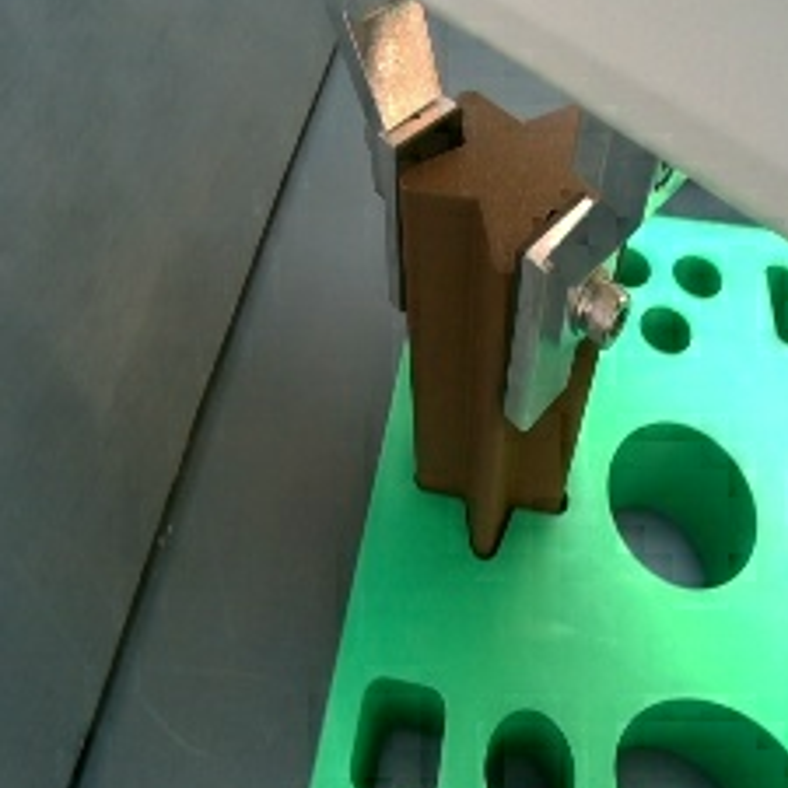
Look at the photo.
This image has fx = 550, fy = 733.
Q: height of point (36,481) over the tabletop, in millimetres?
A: 47 mm.
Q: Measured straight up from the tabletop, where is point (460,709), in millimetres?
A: 48 mm.
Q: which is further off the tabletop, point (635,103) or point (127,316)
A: Point (635,103).
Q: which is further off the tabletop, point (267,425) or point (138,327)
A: Point (138,327).
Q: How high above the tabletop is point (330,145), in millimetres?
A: 0 mm.
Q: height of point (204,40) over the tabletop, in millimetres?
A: 65 mm.
